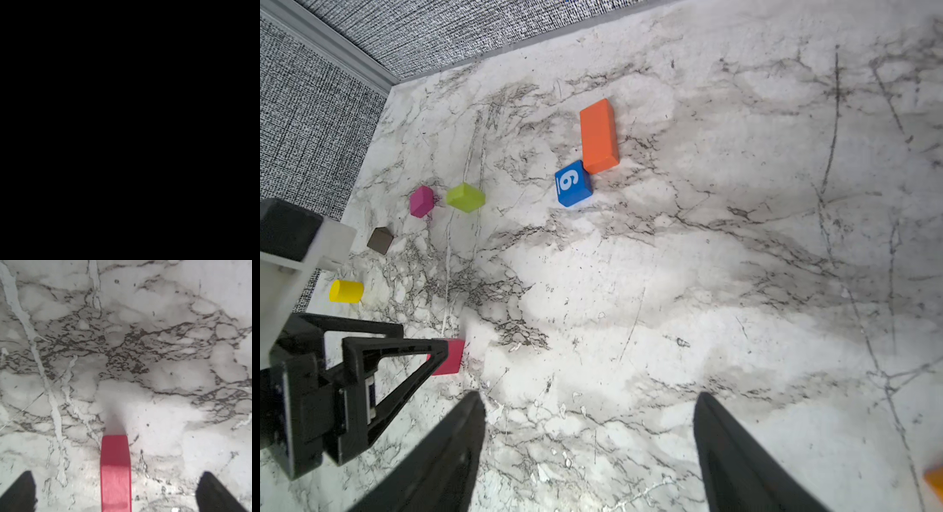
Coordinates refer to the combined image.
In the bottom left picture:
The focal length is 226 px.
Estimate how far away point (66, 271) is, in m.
0.127
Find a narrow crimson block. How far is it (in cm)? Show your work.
Position in the image: (116, 479)
Edge pixels: (101, 480), (130, 479)
Size in pixels = √((130 − 101)² + (480 − 479)²) = 29 px
Physical size ≈ 1.4 cm
Depth = focal length × physical size / size in pixels = 226 × 1.4 / 29 = 10.9 cm
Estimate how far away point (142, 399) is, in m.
0.134
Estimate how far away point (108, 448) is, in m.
0.122
